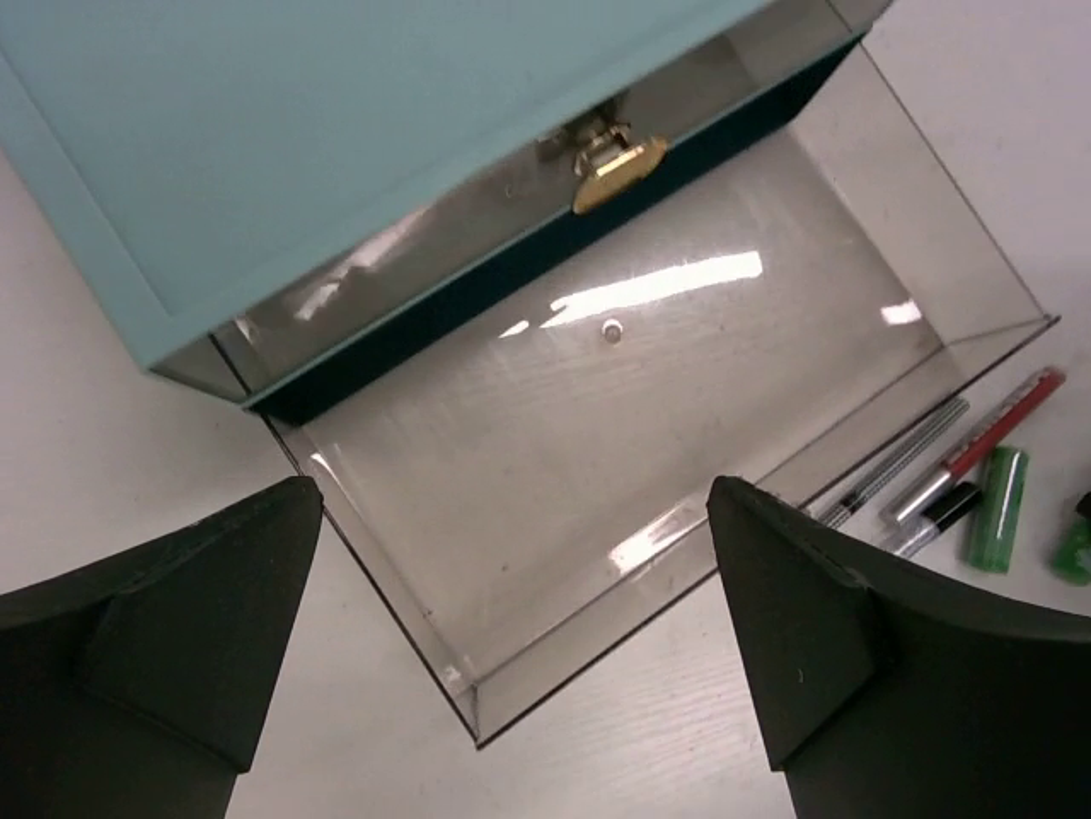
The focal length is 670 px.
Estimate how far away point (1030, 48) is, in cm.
40.9
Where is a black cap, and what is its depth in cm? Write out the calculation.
Pixel: (957, 504)
Edges: (933, 521), (978, 487)
Apparent size = √((978 - 933)² + (521 - 487)²) = 56 px
Actual size ≈ 3.1 cm
Distance = focal length · actual size / apparent size = 670 · 3.1 / 56 = 37.1 cm
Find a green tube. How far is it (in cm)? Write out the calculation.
Pixel: (1006, 473)
Edges: (985, 571), (1012, 447)
Apparent size = √((1012 - 985)² + (571 - 447)²) = 127 px
Actual size ≈ 6.9 cm
Distance = focal length · actual size / apparent size = 670 · 6.9 / 127 = 36.4 cm
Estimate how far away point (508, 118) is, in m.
0.199
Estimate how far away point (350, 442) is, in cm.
34.0
